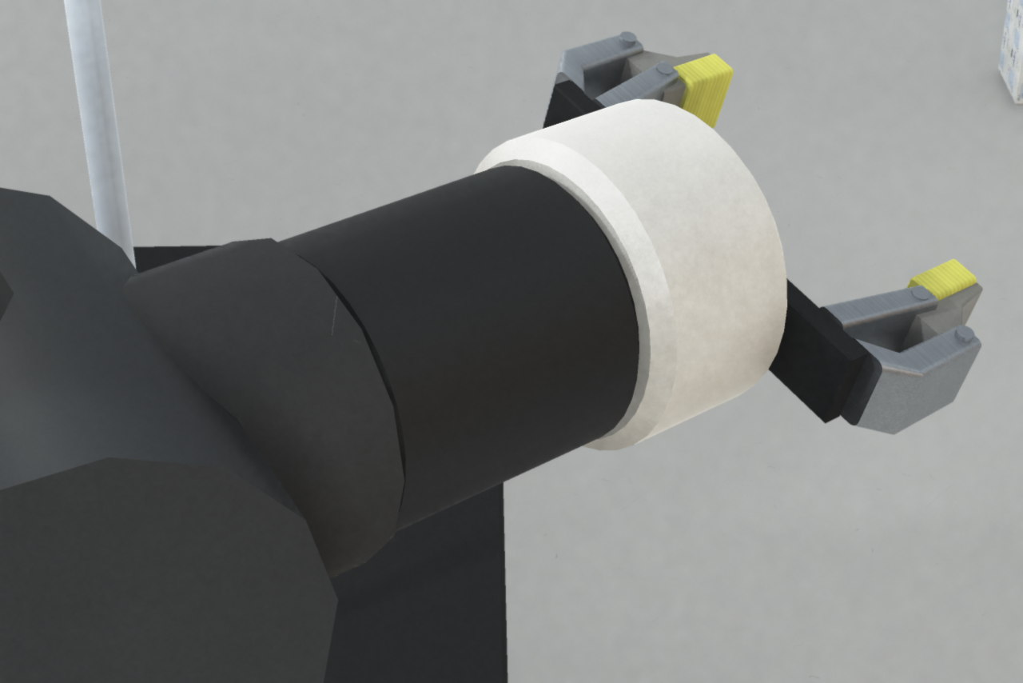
[request] Tell me which of the spot at pixel (426, 383) and the spot at pixel (937, 681) sits nearer to the lens.
[reply] the spot at pixel (426, 383)
[request] Need depth of the spot at pixel (803, 529) from the camera.
[reply] roughly 1.77 metres
[request] I want to know how far the spot at pixel (466, 273) is from the camera.
[reply] roughly 0.42 metres
[request] From this vantage point, how far off is the spot at pixel (918, 273)?
[reply] roughly 2.12 metres
[request] For this image, determine the depth of the spot at pixel (295, 392).
[reply] roughly 0.39 metres
[request] From the camera, how far is the spot at pixel (617, 167)?
[reply] roughly 0.45 metres
[request] Find the distance between the spot at pixel (617, 167) and the spot at pixel (466, 273).
[reply] roughly 0.05 metres
[request] How distant is the spot at pixel (918, 273) from the spot at pixel (937, 681)?
[reply] roughly 0.62 metres
